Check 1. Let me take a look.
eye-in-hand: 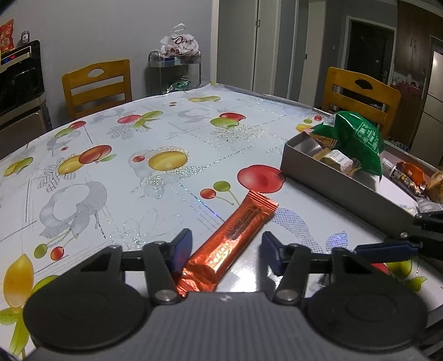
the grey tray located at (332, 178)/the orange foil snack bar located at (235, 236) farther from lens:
the grey tray
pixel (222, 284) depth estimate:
0.139 m
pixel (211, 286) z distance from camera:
0.130 m
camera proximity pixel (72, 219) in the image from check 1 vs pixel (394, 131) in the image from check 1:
pixel (72, 219) in the image from check 1
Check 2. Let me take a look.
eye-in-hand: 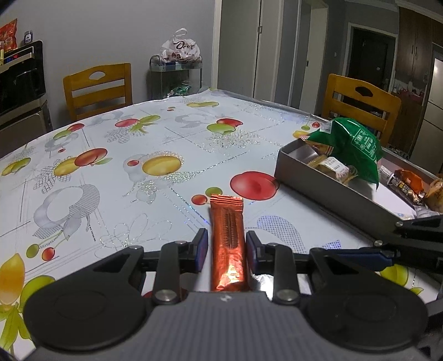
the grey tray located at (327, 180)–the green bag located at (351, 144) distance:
0.086 m
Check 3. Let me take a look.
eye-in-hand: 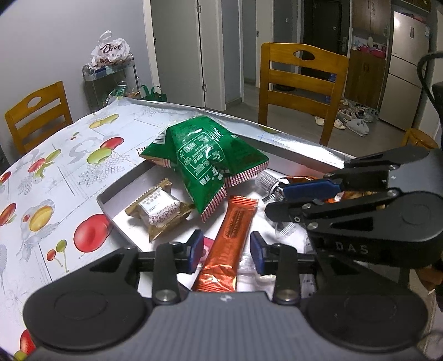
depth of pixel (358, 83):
2.431 m
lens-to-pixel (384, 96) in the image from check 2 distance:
0.728 m
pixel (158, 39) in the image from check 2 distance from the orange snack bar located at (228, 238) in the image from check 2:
1.507 m
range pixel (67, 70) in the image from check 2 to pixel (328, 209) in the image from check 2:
1.431 m
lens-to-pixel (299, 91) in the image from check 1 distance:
3.011 m
